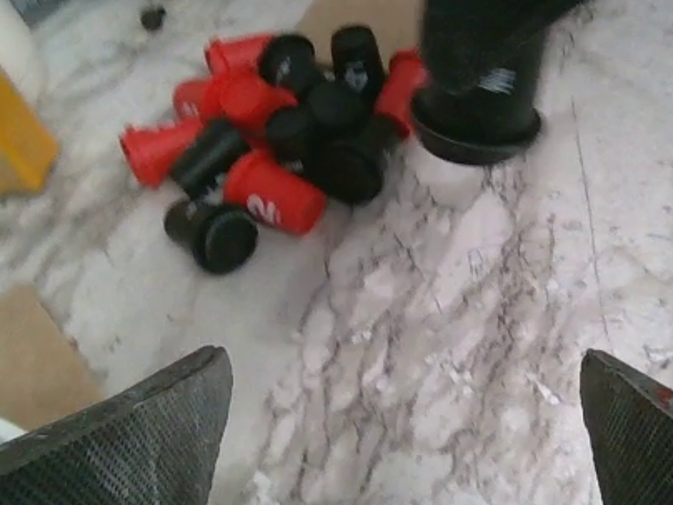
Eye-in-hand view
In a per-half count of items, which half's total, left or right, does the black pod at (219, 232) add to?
Left
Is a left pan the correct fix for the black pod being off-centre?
Yes
